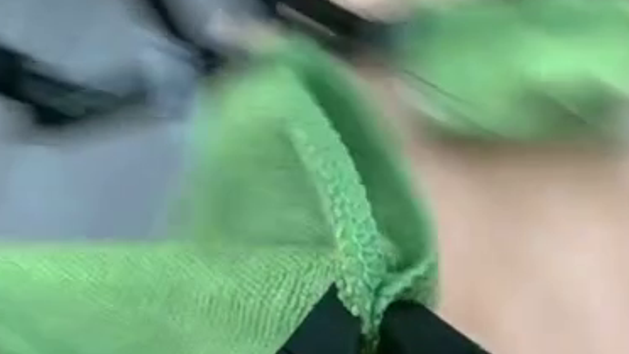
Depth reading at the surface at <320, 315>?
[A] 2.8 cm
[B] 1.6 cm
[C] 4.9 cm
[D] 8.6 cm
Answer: D
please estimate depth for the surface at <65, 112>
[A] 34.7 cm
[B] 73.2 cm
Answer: B
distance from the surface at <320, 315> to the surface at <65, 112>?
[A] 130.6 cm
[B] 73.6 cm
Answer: B
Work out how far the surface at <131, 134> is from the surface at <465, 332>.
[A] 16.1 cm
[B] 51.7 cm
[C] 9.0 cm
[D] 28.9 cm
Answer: B
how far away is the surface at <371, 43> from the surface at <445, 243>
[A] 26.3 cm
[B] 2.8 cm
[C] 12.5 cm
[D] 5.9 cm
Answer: A
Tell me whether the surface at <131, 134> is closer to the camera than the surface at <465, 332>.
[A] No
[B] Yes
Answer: A
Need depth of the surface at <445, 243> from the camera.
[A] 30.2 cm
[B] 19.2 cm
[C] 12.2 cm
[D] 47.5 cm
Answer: D
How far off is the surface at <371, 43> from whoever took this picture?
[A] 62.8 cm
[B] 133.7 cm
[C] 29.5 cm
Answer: A
